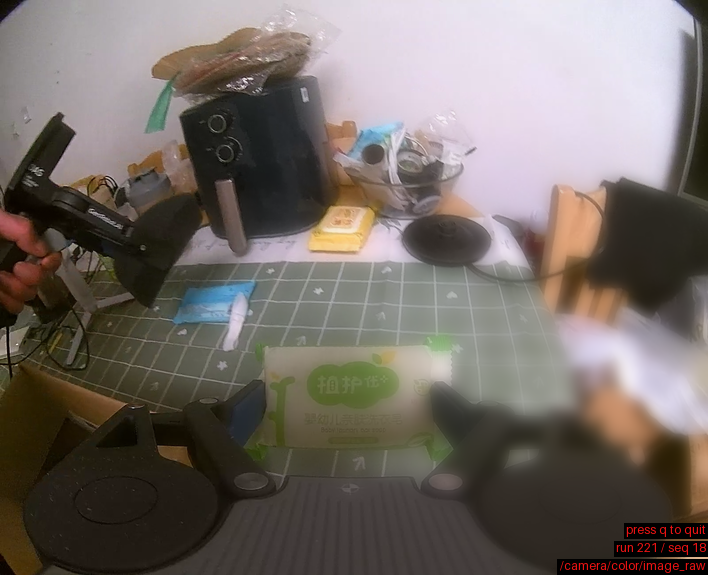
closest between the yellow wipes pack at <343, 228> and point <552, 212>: Point <552, 212>.
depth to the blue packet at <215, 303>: 18.7 inches.
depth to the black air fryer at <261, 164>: 20.0 inches.
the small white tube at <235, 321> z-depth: 17.5 inches.
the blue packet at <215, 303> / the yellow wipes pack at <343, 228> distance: 9.4 inches.
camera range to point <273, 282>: 20.4 inches.
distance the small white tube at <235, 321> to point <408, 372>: 14.0 inches.
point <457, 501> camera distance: 1.9 inches.
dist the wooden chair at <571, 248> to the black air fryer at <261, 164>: 20.3 inches.
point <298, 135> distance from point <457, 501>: 22.6 inches.
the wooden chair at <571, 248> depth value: 16.5 inches.
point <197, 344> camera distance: 17.2 inches.
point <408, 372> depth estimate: 5.5 inches.
